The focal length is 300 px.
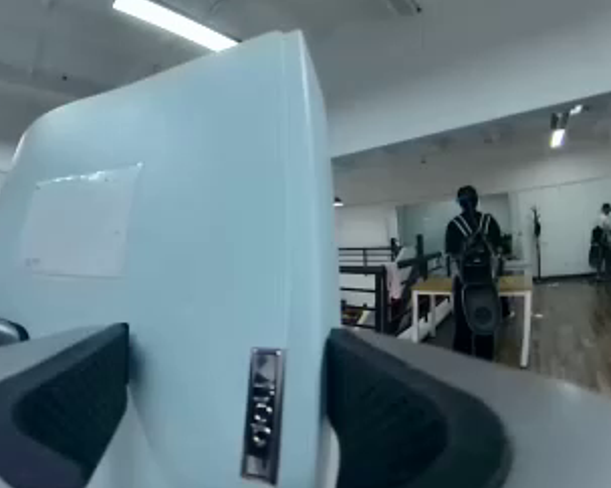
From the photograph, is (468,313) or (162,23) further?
(468,313)

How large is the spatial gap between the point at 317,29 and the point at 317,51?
299 mm

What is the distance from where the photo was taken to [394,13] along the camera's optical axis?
2.619m

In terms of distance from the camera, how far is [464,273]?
2689mm

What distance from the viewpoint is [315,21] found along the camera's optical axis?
291.8cm

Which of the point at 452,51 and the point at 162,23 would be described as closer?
the point at 162,23

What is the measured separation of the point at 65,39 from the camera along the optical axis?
97.68 inches

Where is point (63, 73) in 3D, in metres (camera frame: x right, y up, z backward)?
(-3.658, 2.543, -3.194)

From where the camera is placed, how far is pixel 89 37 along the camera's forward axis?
2.581m

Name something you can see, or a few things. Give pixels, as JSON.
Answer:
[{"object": "slab", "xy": [164, 267]}]

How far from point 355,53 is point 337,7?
1.829 feet

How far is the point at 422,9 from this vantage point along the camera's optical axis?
2567 millimetres

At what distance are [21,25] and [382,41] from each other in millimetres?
4363

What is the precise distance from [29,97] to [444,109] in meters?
6.118

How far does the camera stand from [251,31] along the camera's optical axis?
9.841 ft

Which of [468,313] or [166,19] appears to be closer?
[166,19]

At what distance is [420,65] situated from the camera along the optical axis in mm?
2680

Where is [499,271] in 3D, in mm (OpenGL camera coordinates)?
(1745, -291, -2689)
